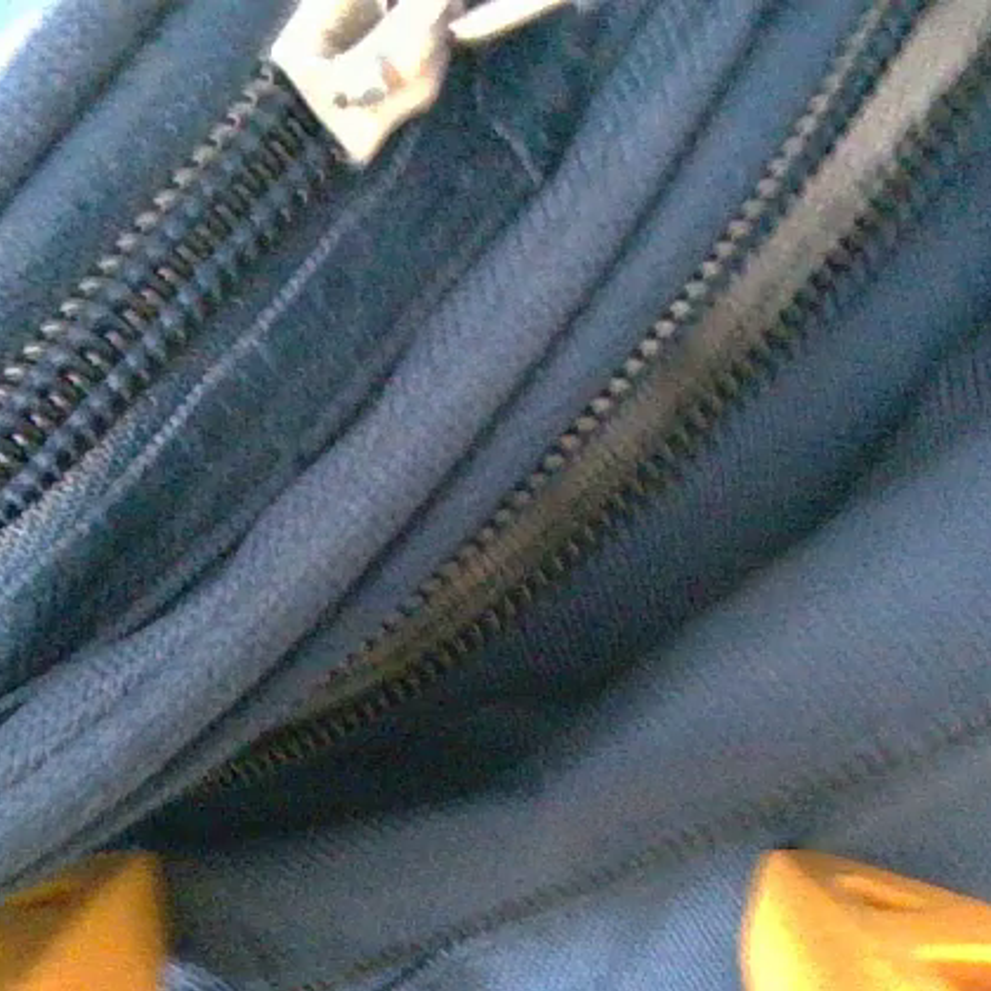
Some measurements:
Q1. Should a gripper that must stay clear of the zip @ <860, 163> avoid moving right from the zipper @ <204, 234>, as seen by the camera?
A1. yes

Q2. Would the zipper @ <204, 234> be on the left or right hand side of a person looking over the camera's shoulder?
A2. left

